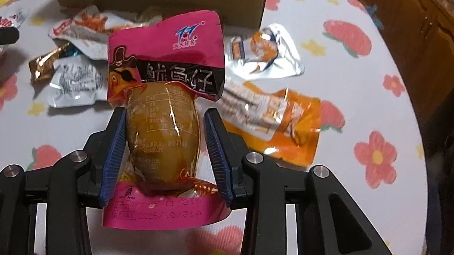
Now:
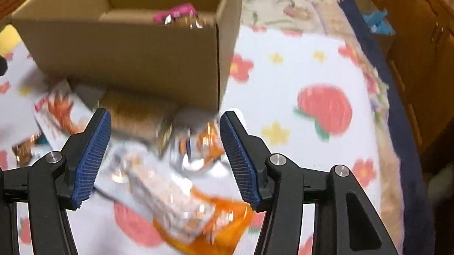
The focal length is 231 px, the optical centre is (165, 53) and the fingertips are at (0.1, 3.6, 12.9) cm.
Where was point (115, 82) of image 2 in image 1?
out of view
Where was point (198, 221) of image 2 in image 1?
[275, 111]
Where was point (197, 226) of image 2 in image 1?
[275, 116]
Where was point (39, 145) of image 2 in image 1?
[65, 58]
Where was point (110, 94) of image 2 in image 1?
[149, 9]
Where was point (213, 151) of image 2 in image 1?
[268, 52]
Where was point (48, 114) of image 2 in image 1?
[77, 29]
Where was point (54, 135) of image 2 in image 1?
[86, 44]
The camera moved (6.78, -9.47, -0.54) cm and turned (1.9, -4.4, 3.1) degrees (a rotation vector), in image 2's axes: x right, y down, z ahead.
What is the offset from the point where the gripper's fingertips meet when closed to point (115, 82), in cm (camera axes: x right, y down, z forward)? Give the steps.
Match in image 1: out of view, so can't triangulate
Depth by eye ≈ 28.3 cm
Right of the camera ≈ -6.3 cm
Down from the camera ≈ 3.7 cm
Offset = (right, down, depth) − fingertips = (-6.3, 3.7, 28.3) − (0.1, 3.6, 12.9) = (-6.4, 0.1, 15.4) cm
Between the fingers? no
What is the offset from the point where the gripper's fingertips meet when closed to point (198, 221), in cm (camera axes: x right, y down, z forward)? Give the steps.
Match in image 1: (275, 111)
Lens distortion: too large to triangulate
Depth by eye ≈ 14.8 cm
Right of the camera ≈ 2.7 cm
Down from the camera ≈ 13.6 cm
Offset = (right, down, depth) − fingertips = (2.7, 13.6, 14.8) − (0.1, 3.6, 12.9) = (2.6, 10.0, 1.9) cm
Between the fingers? no
